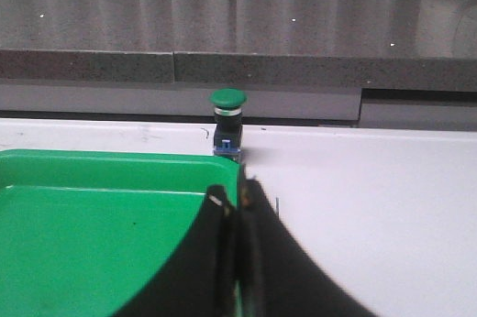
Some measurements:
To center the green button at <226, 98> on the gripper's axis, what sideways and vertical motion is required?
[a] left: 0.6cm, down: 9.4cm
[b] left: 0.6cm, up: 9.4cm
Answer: a
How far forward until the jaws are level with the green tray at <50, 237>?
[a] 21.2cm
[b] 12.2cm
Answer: a
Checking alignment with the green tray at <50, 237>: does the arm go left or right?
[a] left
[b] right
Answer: a
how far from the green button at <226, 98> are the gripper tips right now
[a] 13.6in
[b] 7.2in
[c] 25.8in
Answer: a
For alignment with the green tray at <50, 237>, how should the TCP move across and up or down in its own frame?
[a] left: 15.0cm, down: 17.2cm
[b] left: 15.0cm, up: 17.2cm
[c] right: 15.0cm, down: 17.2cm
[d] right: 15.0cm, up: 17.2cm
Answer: a
